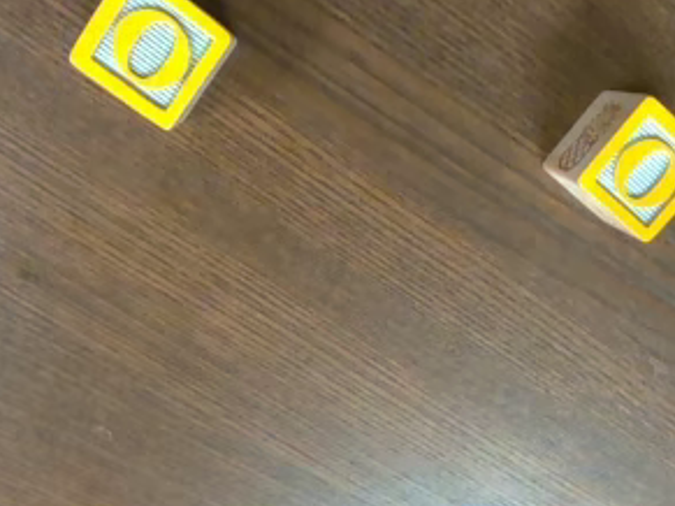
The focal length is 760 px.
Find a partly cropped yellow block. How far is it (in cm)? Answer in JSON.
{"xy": [151, 49], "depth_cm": 18.9}
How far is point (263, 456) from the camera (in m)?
0.265
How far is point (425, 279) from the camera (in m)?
0.249
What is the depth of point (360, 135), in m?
0.231
